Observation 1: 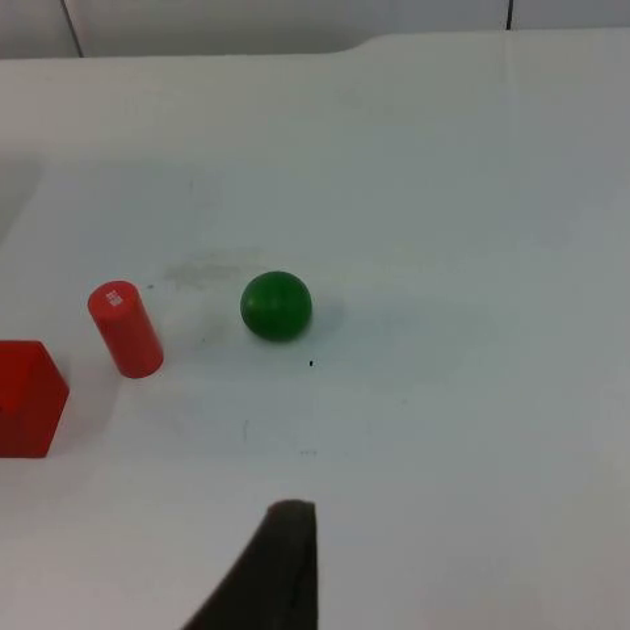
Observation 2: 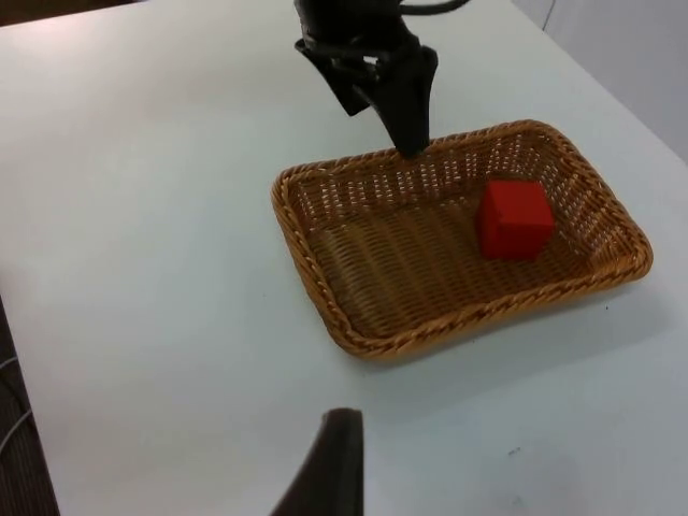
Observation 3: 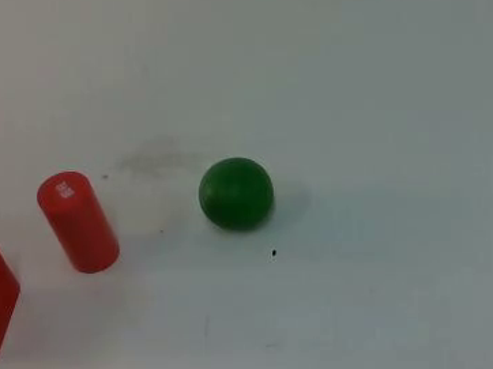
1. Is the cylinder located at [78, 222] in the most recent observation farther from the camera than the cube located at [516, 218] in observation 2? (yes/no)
No.
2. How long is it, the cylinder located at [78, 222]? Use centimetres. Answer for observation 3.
~6.5 centimetres.
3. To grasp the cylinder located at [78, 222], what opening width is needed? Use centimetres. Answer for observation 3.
~2.8 centimetres.
